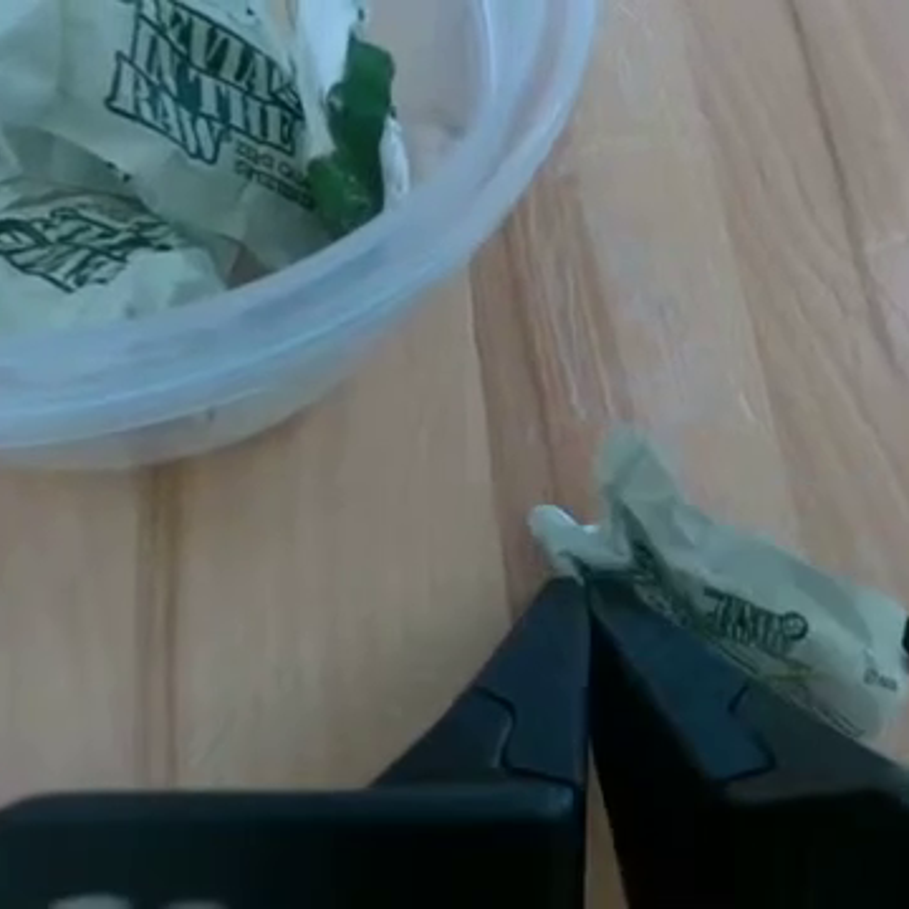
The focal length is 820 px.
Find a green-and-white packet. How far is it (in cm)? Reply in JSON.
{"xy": [821, 635], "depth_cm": 9.4}
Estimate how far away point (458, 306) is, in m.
0.122
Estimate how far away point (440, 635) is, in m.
0.106
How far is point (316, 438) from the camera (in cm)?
11.1
